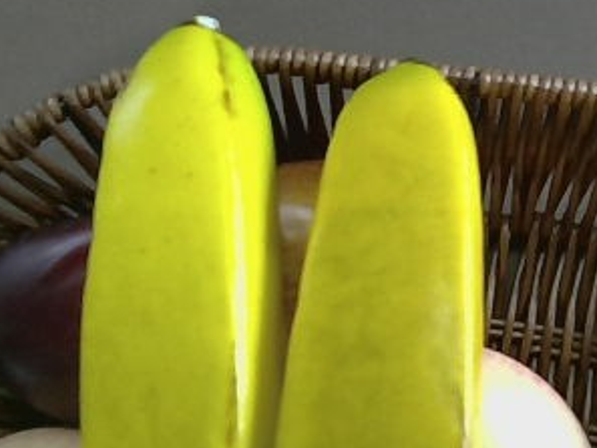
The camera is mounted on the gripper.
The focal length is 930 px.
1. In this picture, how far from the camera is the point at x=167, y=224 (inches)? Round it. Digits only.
8
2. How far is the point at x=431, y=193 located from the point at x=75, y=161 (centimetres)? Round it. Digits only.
12
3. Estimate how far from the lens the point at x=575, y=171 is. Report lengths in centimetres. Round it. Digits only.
25
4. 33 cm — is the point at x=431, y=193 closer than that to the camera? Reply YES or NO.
YES
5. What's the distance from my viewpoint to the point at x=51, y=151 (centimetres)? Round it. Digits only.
26
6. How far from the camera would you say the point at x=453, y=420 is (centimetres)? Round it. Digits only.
17
